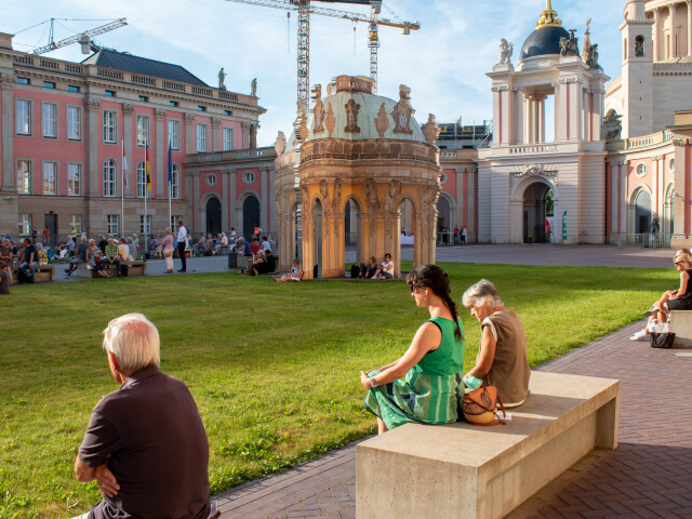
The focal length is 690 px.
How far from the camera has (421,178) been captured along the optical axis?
2488 centimetres

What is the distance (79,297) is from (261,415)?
44.1 feet

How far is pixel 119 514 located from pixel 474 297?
3624mm

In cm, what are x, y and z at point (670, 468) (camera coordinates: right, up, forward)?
(287, -185, 617)

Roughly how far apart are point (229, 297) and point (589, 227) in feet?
133

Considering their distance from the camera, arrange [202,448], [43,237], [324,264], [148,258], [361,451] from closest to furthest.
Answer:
[202,448] < [361,451] < [324,264] < [148,258] < [43,237]

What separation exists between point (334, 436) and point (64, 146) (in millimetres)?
53732

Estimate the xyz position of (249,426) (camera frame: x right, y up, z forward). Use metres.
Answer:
(-1.00, -1.73, 7.18)

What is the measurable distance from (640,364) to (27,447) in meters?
8.56

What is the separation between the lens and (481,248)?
164ft

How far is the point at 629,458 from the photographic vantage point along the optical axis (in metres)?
6.47

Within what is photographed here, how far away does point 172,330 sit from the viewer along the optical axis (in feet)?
44.1

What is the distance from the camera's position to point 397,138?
24.7m

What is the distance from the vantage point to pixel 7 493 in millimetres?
5389

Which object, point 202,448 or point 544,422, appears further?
point 544,422

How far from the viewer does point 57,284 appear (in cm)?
2333

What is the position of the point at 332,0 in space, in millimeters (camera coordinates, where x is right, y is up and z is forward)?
(-1532, 29253, 78361)

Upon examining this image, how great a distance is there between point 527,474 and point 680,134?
43.4 m

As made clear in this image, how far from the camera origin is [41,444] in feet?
21.4

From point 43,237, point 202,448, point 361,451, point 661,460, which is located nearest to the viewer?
point 202,448

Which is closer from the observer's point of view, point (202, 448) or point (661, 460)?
point (202, 448)

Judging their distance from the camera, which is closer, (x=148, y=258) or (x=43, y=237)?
(x=148, y=258)

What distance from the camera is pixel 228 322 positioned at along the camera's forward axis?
47.5ft
